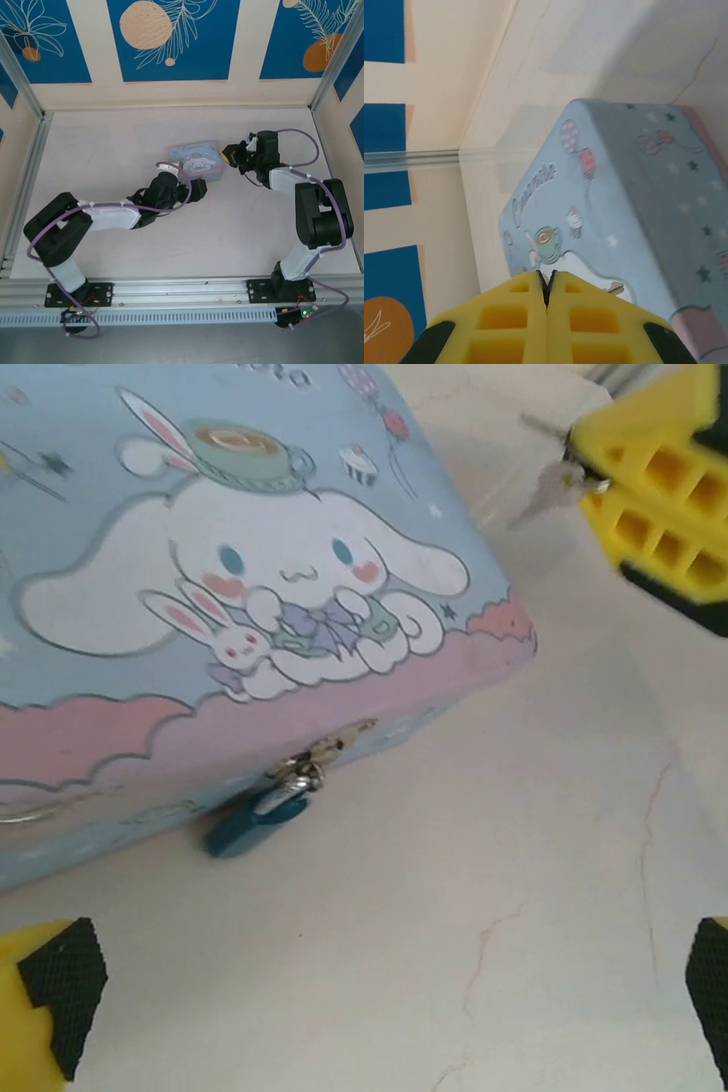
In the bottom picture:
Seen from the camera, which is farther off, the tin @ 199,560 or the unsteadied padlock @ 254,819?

the unsteadied padlock

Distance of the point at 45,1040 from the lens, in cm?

8.3 centimetres

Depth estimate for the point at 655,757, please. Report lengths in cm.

34.9 centimetres

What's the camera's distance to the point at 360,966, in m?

0.197 metres

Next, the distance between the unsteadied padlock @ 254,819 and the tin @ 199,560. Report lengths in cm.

7.5 centimetres

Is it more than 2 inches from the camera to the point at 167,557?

yes

